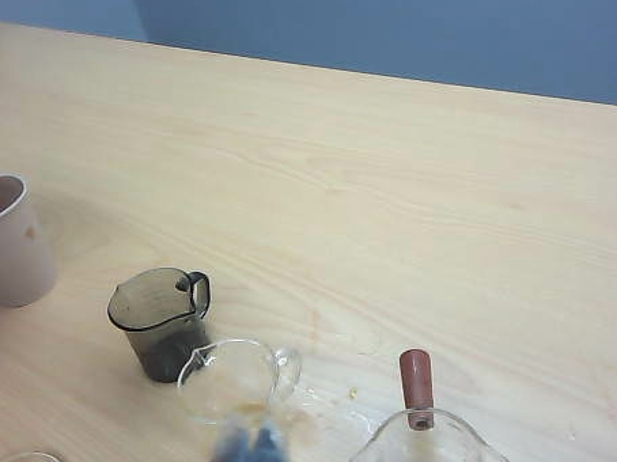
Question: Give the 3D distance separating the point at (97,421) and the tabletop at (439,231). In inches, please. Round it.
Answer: 12 inches.

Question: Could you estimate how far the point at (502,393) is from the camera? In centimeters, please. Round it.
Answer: 40 centimeters.

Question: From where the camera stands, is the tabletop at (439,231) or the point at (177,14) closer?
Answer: The tabletop at (439,231).

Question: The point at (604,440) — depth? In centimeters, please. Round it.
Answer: 36 centimeters.

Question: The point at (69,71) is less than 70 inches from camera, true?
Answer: Yes.

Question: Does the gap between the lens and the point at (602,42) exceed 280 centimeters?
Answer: No.

